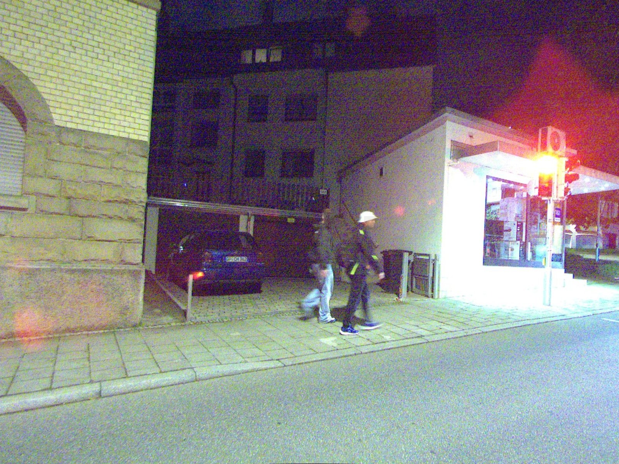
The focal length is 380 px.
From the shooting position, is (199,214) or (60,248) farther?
(199,214)

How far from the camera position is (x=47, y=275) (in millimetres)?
5039

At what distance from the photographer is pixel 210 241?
806cm

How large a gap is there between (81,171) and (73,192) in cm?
30

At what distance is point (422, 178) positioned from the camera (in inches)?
384

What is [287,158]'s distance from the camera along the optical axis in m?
20.2

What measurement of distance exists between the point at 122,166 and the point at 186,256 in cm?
281

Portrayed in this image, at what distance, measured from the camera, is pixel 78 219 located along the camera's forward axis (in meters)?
5.28

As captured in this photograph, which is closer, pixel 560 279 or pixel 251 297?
pixel 251 297

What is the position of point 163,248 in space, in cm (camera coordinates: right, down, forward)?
(-457, 51, 1201)

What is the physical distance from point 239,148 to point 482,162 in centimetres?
1284

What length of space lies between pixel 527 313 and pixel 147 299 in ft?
23.7

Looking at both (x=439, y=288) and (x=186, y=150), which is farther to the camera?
(x=186, y=150)

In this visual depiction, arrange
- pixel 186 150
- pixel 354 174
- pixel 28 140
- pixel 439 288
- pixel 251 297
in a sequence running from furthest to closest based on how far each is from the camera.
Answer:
pixel 186 150 → pixel 354 174 → pixel 439 288 → pixel 251 297 → pixel 28 140

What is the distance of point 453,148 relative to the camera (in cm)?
897

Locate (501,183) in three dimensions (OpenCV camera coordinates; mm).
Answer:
(5701, -1371, 11232)

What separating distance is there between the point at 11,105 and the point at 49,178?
1039 millimetres

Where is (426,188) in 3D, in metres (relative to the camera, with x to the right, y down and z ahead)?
(2.95, -1.04, 9.52)

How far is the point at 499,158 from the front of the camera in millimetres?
8883

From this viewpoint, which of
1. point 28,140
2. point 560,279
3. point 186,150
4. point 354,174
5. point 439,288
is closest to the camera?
point 28,140

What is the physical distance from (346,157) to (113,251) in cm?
1317

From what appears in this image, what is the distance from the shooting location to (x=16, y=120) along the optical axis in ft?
16.8

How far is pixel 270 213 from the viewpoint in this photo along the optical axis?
512 inches
